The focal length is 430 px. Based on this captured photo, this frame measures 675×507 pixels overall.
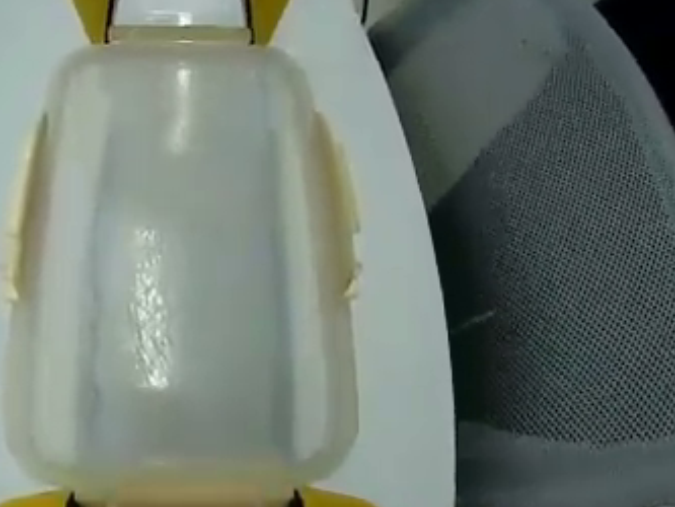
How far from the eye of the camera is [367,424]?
0.228m

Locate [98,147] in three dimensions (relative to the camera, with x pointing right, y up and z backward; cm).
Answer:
(-10.1, 4.9, -16.4)

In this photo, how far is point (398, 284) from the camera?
268 millimetres

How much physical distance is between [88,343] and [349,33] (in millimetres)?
347

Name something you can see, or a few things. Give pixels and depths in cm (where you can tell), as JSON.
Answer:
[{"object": "container", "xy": [177, 278], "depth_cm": 16.5}, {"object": "grey mesh chair", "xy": [572, 270]}, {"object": "side latches", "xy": [337, 205]}]

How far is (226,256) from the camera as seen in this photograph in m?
0.175

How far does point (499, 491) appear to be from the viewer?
0.861 ft

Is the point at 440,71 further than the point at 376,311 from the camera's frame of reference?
Yes

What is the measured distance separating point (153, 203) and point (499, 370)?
25.7 cm

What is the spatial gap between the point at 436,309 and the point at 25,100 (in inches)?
12.75

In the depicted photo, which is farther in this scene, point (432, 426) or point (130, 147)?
point (432, 426)

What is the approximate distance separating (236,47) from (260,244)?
0.091m

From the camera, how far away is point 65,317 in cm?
14.5

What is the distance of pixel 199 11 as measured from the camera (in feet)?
1.074

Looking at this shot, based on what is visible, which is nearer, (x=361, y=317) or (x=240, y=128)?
(x=240, y=128)

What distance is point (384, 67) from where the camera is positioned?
1.381 ft

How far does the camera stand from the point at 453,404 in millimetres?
251

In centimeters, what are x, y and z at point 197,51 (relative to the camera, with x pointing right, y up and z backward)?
(-5.7, 9.3, -17.3)
